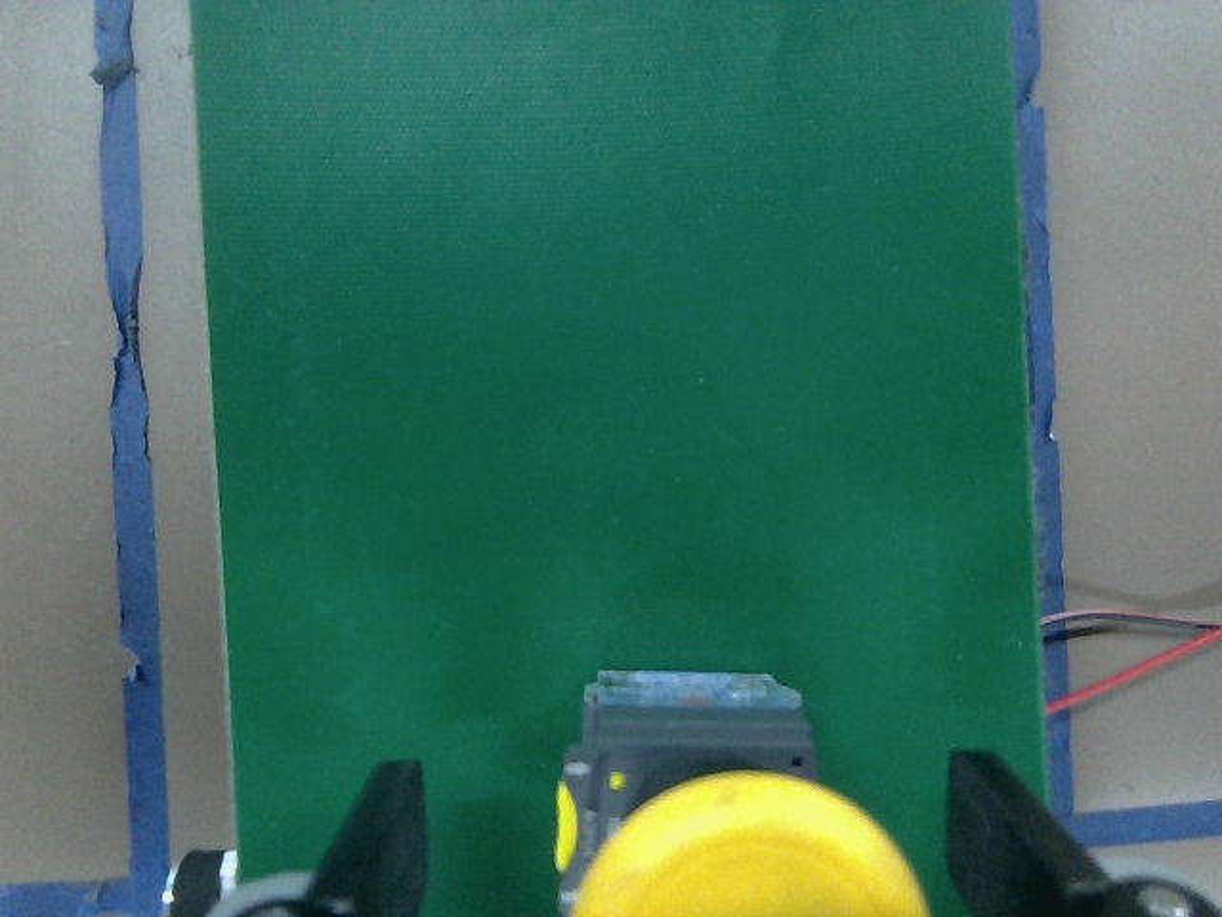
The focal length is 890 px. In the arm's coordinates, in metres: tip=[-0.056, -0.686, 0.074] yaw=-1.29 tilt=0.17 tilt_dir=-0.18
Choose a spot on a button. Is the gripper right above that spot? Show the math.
Button: pixel (747, 841)
Where the gripper would land: (681, 781)
Error right in the image ≈ 0.004 m
Error up in the image ≈ 0.003 m
Image right, in the arm's axes = (cos(yaw), sin(yaw)) = (cos(-1.29), sin(-1.29)) = (0.277, -0.961)
Image up, in the arm's axes = (-sin(yaw), cos(yaw)) = (0.961, 0.277)
Move = error right * image right + error up * image up = 0.004 * (0.277, -0.961) + 0.003 * (0.961, 0.277) = (0.004, -0.003) m
Target = tip + move = (-0.056, -0.686) + (0.004, -0.003) = (-0.052, -0.689) m
Distance to move = sqrt(0.004^2 + (-0.003)^2) = 0.005 m
Lined up (within 0.02 m)? 0.005 < 0.02, so yes
